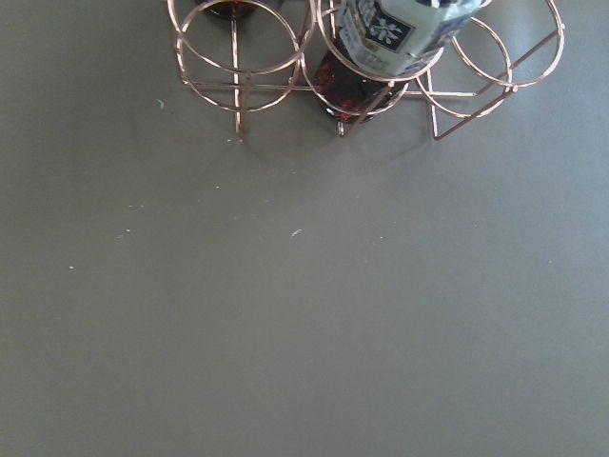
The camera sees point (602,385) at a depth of 16.5 in.
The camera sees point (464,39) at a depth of 16.9 in.
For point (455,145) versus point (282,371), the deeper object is point (455,145).
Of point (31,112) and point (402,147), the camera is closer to point (31,112).
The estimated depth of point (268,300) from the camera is 14.3 in.
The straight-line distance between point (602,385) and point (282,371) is 12.2 in.
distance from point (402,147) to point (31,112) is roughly 12.1 in
